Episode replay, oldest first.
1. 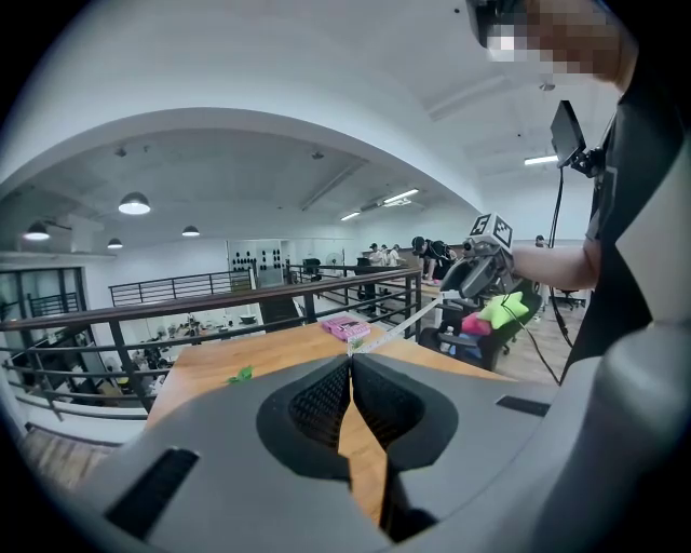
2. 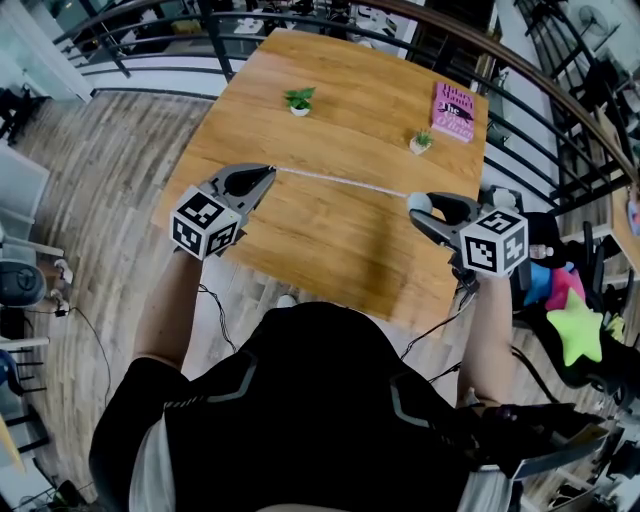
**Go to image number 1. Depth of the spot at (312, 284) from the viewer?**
1.08 m

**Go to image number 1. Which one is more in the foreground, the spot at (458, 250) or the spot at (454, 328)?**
the spot at (454, 328)

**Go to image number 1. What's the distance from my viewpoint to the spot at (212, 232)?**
4.58 m

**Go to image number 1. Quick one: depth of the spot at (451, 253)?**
2.22 m

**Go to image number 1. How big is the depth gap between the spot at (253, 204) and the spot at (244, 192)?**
0.77 m

